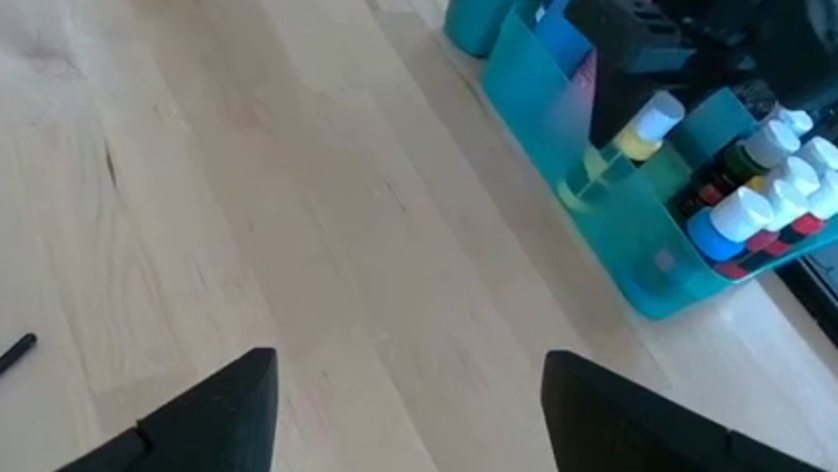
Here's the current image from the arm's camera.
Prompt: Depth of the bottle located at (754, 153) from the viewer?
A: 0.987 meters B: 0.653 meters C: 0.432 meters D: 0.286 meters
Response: C: 0.432 meters

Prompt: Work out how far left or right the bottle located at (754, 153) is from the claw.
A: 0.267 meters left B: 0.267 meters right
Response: B: 0.267 meters right

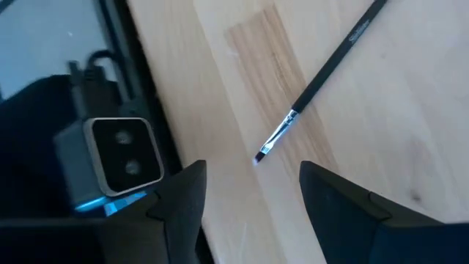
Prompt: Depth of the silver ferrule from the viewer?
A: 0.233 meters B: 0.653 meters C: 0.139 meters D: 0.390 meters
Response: C: 0.139 meters

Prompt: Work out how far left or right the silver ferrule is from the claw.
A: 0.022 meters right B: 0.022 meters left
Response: A: 0.022 meters right

